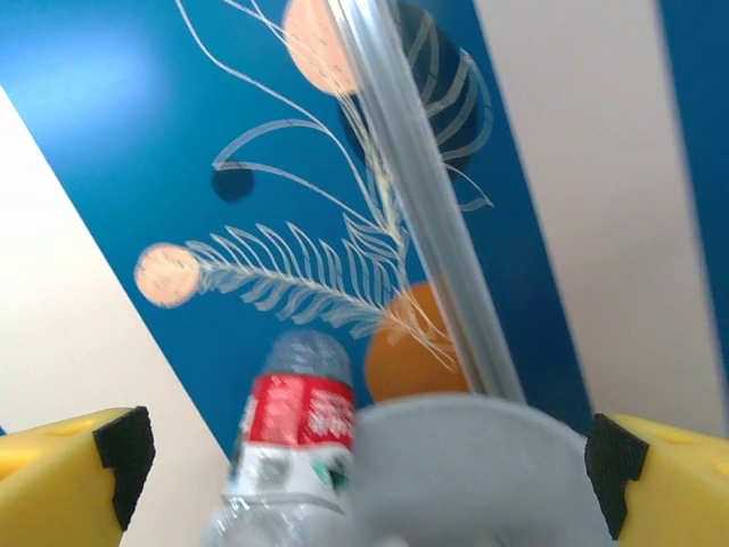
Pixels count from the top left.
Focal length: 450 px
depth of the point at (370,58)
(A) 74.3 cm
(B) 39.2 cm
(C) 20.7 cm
B
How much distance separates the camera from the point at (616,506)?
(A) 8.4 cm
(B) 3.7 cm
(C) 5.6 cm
A
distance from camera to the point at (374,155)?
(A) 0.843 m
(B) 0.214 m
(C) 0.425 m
C
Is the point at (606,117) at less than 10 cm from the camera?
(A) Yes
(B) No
B
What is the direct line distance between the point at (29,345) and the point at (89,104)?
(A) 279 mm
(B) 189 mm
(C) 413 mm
B
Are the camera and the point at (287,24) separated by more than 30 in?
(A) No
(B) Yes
A
